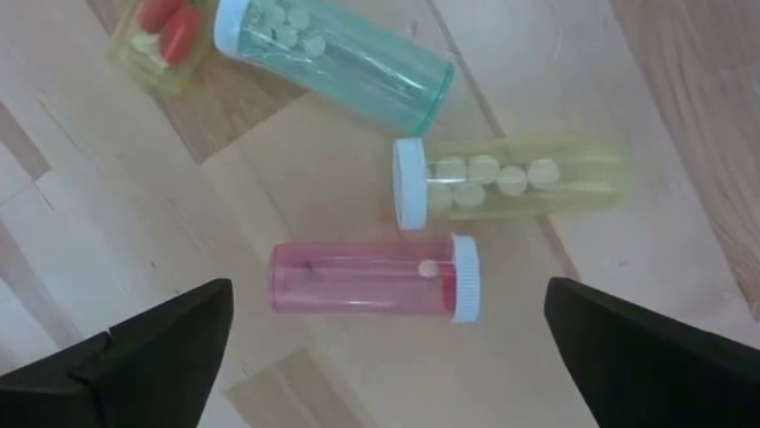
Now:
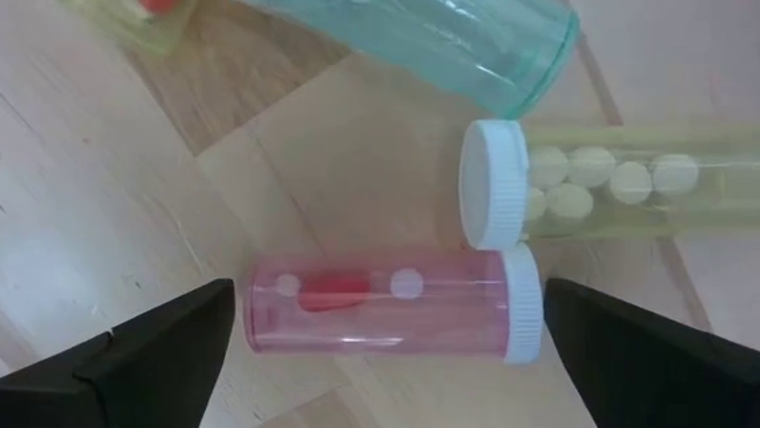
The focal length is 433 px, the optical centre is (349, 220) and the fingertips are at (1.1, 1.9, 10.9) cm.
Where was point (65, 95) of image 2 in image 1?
[105, 123]
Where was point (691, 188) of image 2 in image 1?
[555, 181]
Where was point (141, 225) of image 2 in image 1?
[158, 219]
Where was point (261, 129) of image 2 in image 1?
[247, 144]
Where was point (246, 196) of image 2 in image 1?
[237, 194]
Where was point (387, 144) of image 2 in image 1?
[338, 155]
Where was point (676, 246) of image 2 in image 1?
[551, 221]
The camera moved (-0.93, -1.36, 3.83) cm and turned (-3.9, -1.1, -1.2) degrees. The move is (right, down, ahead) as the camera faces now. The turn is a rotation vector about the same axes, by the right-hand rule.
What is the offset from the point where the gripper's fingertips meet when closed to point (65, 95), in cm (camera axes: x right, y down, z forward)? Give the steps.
Match in image 1: (105, 123)
Lens distortion: small
Corrected for the turn = (105, 123) rotated by (3.9, 1.1, 1.2) degrees = (114, 88)
Parallax in x = 114 − 65 = 49 px
Pixels from centre = 114 − 349 = -235 px
Depth = (focal length × move right − pixels from centre × move ahead) / parallax = (433 × (-0.93) − (-235) × 3.83) / 49 = (-402.69 − (-900.05)) / 49 = 497.36 / 49 = 10.2 cm
Right of the camera = (x − centre x) × depth / focal length = (65 − 349) × 10.2 / 433 = -6.7 cm
Down from the camera = (y − centre y) × depth / focal length = (95 − 220) × 10.2 / 433 = -2.9 cm
Offset = (right, down, depth) − fingertips = (-6.7, -2.9, 10.2) − (1.1, 1.9, 10.9) = (-7.8, -4.8, -0.7) cm
Between the fingers? no
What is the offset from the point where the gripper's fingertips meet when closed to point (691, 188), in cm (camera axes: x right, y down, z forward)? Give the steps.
Match in image 1: (555, 181)
Lens distortion: small
Corrected for the turn = (555, 181) rotated by (3.9, 1.1, 1.2) degrees = (568, 155)
Parallax in x = 568 − 691 = -123 px
Pixels from centre = 568 − 349 = 219 px
Depth = (focal length × move right − pixels from centre × move ahead) / parallax = (433 × (-0.93) − 219 × 3.83) / (-123) = (-402.69 − 838.77) / (-123) = -1241.46 / (-123) = 10.1 cm
Right of the camera = (x − centre x) × depth / focal length = (691 − 349) × 10.1 / 433 = 8.0 cm
Down from the camera = (y − centre y) × depth / focal length = (188 − 220) × 10.1 / 433 = -0.7 cm
Offset = (right, down, depth) − fingertips = (8.0, -0.7, 10.1) − (1.1, 1.9, 10.9) = (6.9, -2.6, -0.8) cm
Between the fingers? no
